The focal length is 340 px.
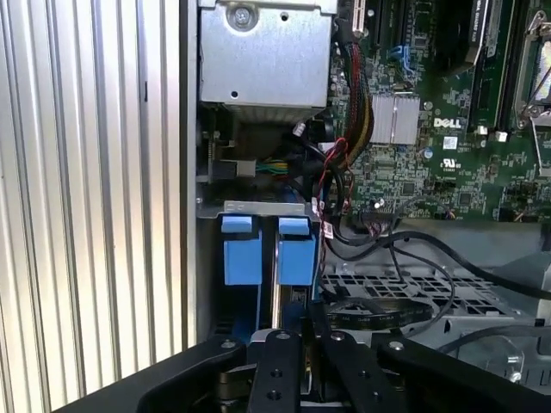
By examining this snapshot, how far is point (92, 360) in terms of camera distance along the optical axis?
1.179 feet

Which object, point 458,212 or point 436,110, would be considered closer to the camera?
point 436,110

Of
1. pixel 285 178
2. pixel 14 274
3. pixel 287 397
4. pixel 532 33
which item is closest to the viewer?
pixel 287 397

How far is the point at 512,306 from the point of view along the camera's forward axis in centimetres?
28.6

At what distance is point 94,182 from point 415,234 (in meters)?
0.322

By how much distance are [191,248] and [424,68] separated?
0.268 metres

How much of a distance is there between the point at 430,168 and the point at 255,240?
218 mm

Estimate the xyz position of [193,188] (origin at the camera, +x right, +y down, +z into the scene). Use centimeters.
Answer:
(-4.1, -1.1, 17.3)

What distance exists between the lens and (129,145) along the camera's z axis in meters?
0.328

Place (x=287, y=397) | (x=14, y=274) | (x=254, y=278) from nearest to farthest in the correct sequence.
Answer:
(x=287, y=397)
(x=254, y=278)
(x=14, y=274)

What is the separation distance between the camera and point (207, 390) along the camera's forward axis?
94 millimetres

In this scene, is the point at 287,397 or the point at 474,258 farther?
the point at 474,258

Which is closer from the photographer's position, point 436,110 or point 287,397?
point 287,397

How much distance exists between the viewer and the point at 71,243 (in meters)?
0.339

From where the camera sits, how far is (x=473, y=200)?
1.102 ft

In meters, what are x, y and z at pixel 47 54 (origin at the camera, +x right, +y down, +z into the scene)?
(-0.208, -0.143, 0.308)

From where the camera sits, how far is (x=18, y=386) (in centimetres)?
35.9

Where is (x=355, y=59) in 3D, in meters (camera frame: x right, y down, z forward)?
(0.056, -0.106, 0.237)

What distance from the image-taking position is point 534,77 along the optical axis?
0.314 m

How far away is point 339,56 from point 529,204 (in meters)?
0.238

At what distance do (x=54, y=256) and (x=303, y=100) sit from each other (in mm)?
308

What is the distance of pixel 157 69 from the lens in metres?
0.318

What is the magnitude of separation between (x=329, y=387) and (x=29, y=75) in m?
0.367
